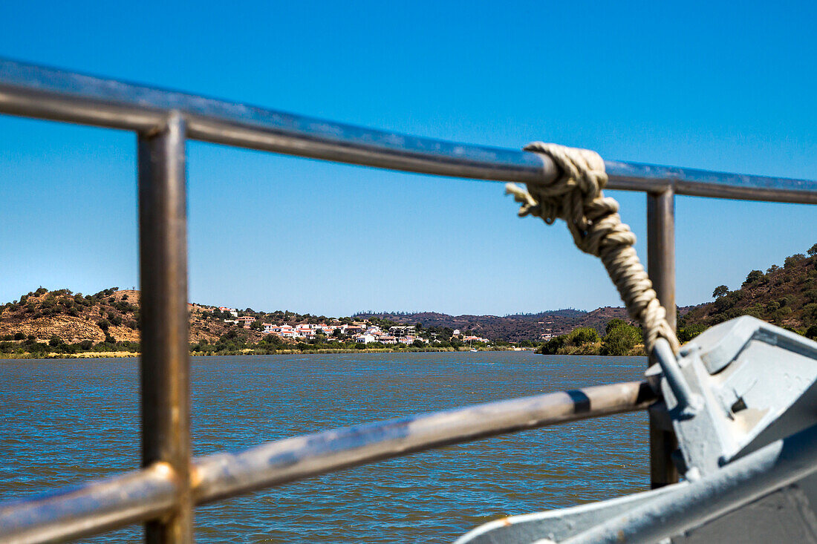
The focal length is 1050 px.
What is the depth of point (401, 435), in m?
1.080
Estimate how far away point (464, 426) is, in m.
1.142
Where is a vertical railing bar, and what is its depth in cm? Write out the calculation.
Position in the image: (164, 318)
Edge pixels: (168, 119), (168, 543)
Size in the image = 543 − 119 = 424 px
Actual size ≈ 38.0 cm
Depth = focal length × actual size ÷ size in the image = 1050 × 38.0 ÷ 424 = 94.1 cm
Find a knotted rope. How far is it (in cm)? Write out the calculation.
Position in the image: (596, 230)
Edge pixels: (535, 142), (677, 351)
Size in the image = √((677 − 535)² + (351 − 142)²) = 253 px
Actual size ≈ 31.3 cm
Depth = focal length × actual size ÷ size in the image = 1050 × 31.3 ÷ 253 = 129.9 cm
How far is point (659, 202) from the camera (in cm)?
142.1
